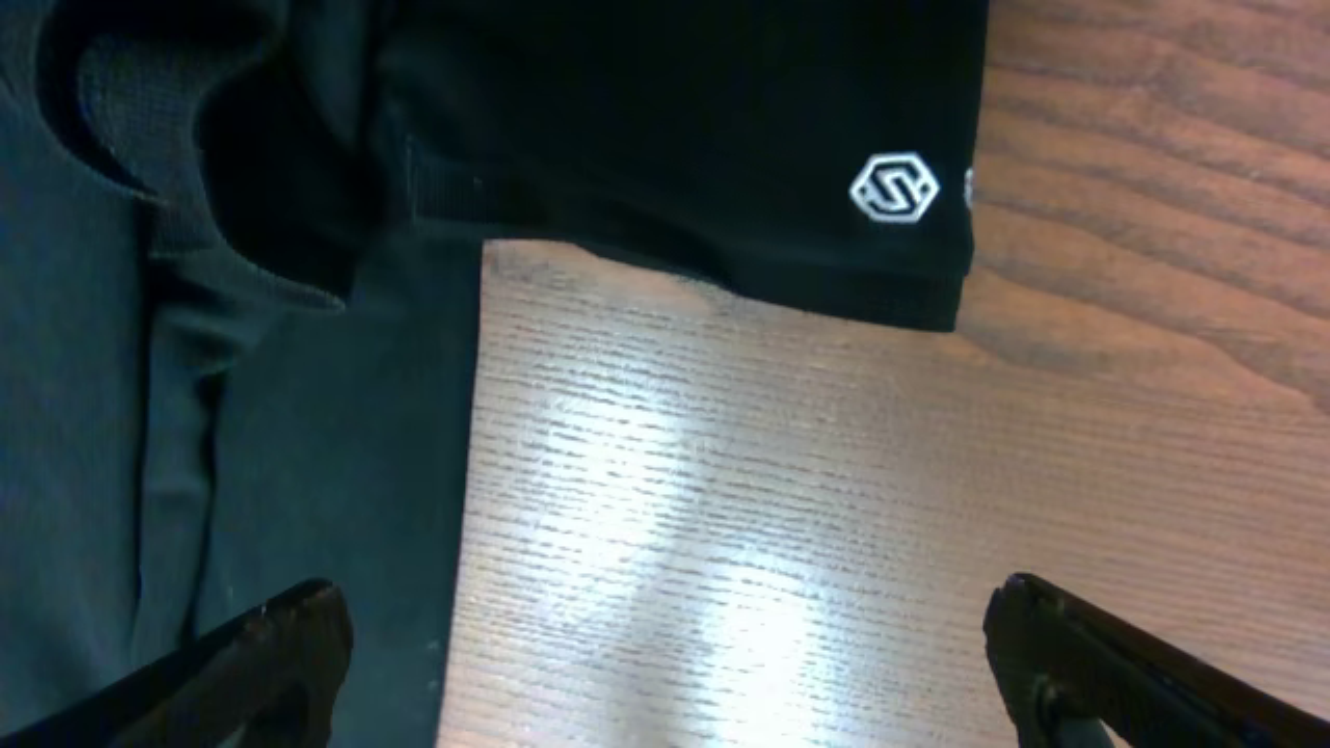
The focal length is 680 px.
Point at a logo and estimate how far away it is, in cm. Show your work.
Position in the image: (894, 190)
Endpoints: (869, 161), (923, 215)
Apparent span = √((923 − 869)² + (215 − 161)²) = 76 px
Real span ≈ 1.8 cm
Distance = focal length × real span / apparent span = 680 × 1.8 / 76 = 16.1 cm
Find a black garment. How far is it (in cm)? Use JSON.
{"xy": [275, 154], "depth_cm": 12.6}
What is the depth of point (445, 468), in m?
0.195
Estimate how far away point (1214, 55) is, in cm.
15.6
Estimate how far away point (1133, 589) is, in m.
0.198
